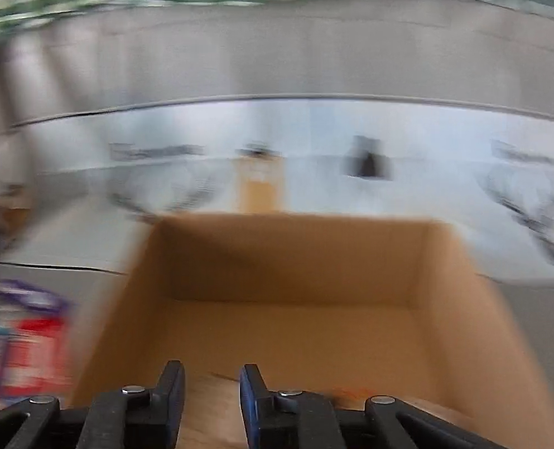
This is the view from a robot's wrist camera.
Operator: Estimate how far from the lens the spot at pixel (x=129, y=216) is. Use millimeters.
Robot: 624 millimeters
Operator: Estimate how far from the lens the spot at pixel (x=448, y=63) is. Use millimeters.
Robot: 595 millimeters
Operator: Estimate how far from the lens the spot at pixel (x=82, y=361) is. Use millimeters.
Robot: 229 millimeters
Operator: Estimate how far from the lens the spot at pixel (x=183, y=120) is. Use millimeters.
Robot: 614 millimeters
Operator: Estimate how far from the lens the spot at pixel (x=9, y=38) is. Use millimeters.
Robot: 537 millimeters
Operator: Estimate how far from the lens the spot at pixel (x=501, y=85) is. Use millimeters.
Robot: 599 millimeters
